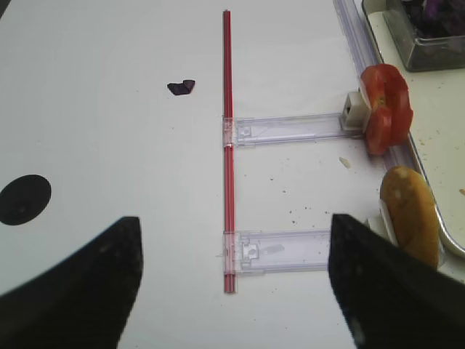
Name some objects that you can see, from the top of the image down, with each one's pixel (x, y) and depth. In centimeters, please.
1. clear plastic container: [416, 53], 41.0 cm
2. clear plastic bracket: [363, 53], 45.6 cm
3. dark purple scrap: [186, 87], 45.6 cm
4. clear plastic bracket: [246, 131], 40.8 cm
5. black round disc: [25, 198], 38.8 cm
6. clear plastic bracket: [245, 253], 33.2 cm
7. red stick: [229, 277], 32.1 cm

